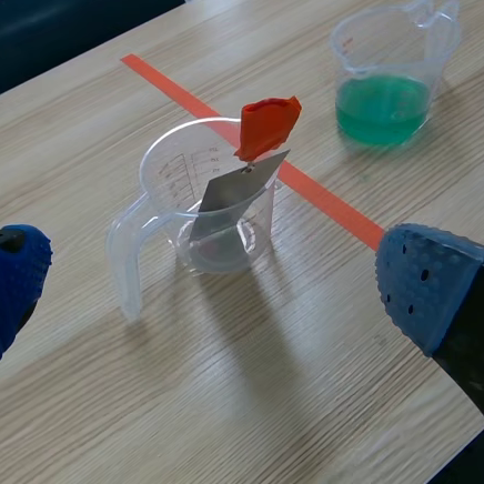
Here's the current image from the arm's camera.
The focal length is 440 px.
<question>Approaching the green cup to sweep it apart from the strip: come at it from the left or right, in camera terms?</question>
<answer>left</answer>
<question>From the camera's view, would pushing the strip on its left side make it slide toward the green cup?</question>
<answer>yes</answer>
